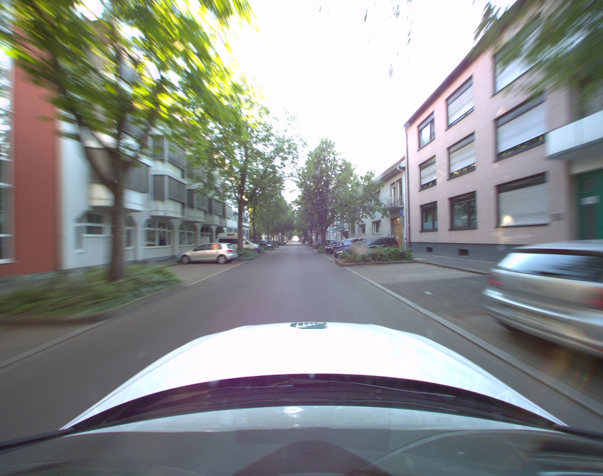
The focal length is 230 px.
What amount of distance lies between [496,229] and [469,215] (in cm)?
200

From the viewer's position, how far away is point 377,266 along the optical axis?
480 inches

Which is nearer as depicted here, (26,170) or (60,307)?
(60,307)

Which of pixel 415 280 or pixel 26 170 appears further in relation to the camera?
pixel 26 170

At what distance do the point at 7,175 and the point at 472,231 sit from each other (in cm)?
2048

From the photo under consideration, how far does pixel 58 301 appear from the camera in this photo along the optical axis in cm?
480

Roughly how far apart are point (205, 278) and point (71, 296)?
517 cm

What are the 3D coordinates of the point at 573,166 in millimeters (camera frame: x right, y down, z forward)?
(9007, -2340, 7586)

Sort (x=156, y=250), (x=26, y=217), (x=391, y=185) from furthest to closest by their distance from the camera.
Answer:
(x=391, y=185)
(x=156, y=250)
(x=26, y=217)

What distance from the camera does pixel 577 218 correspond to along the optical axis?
766 centimetres

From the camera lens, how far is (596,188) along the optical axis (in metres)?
7.14

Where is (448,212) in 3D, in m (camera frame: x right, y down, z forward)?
(8.65, -1.45, 13.65)

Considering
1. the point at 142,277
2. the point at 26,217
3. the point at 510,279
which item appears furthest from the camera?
the point at 26,217

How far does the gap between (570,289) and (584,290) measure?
11 cm

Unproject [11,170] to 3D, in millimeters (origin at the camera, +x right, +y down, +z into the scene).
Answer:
(-11300, -2523, 8649)

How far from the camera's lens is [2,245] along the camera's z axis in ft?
33.0

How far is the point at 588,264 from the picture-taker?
2523 millimetres

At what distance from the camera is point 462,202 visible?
12752mm

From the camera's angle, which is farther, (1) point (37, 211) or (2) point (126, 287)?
(1) point (37, 211)

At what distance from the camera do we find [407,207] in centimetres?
1850

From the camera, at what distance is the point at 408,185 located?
59.7 feet

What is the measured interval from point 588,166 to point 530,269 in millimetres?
7863

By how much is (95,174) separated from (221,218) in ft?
82.5
